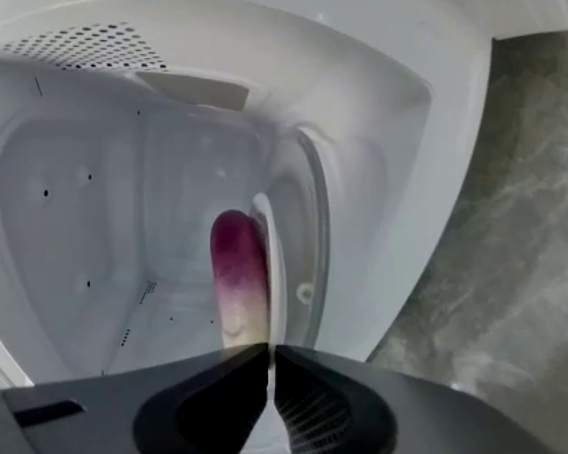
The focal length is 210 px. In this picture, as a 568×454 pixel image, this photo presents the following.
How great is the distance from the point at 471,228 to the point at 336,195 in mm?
69

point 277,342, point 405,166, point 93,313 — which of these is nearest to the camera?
point 405,166

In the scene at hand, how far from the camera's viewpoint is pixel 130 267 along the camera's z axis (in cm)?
26.7

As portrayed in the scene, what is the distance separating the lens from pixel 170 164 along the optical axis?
275 mm

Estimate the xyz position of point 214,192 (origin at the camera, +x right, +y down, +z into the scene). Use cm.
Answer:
(-10.4, -5.3, 30.6)

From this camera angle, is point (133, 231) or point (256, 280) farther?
point (133, 231)

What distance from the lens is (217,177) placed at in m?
0.300

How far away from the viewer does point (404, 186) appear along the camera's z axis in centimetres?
7.7

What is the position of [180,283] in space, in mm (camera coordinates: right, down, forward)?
(-176, 94, 322)

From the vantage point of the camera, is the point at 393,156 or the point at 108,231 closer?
the point at 393,156

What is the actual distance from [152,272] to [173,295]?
57 millimetres

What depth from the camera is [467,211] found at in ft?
0.265

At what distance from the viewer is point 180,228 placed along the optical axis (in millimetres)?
309

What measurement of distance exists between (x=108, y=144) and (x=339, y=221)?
264 mm

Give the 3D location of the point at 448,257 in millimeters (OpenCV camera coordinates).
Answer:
(81, 13, 87)

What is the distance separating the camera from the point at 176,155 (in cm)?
27.2

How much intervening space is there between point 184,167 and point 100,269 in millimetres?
181

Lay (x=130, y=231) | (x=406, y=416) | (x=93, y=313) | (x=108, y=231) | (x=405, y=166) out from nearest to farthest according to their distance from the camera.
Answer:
1. (x=406, y=416)
2. (x=405, y=166)
3. (x=93, y=313)
4. (x=108, y=231)
5. (x=130, y=231)

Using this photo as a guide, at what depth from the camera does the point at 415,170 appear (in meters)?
0.072

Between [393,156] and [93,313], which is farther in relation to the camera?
[93,313]

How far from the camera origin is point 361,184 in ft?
0.321

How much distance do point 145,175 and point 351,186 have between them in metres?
0.283
